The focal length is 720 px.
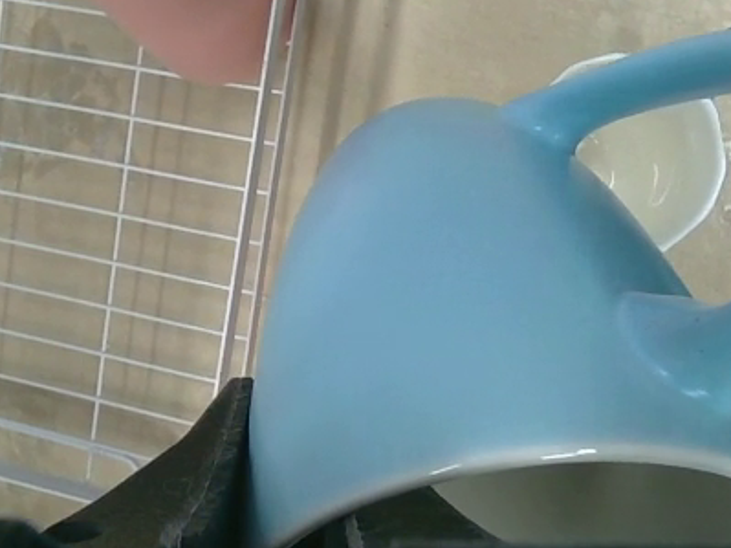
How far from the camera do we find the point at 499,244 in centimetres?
9.9

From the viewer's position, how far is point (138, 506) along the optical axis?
0.264 ft

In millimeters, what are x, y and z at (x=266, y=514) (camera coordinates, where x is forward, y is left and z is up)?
(90, 13, -31)

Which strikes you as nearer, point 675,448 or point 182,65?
point 675,448

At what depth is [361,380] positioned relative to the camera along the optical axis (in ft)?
0.292

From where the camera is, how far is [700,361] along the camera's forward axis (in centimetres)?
8.3

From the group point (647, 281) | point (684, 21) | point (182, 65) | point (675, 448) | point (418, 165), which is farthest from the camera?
point (684, 21)

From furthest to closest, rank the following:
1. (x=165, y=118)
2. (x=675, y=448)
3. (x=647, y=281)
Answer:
1. (x=165, y=118)
2. (x=647, y=281)
3. (x=675, y=448)

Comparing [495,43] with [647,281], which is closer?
[647,281]

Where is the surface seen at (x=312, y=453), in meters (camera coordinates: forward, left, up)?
(0.087, 0.007, -0.022)

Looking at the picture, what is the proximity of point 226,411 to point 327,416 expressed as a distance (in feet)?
0.123

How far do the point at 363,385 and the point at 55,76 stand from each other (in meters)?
0.411

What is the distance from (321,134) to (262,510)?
341mm

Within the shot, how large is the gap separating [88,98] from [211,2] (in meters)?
0.177

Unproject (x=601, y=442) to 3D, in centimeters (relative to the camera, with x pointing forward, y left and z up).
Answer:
(7.5, -2.5, -1.8)

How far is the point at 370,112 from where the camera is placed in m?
0.409

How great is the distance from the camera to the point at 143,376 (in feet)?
1.442

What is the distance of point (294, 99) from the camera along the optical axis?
1.358 feet

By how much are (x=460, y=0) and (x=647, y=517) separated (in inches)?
13.01

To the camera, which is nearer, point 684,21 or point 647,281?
point 647,281

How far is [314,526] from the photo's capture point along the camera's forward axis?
82mm

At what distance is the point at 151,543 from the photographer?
0.221 ft

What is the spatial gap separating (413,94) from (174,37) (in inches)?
5.95
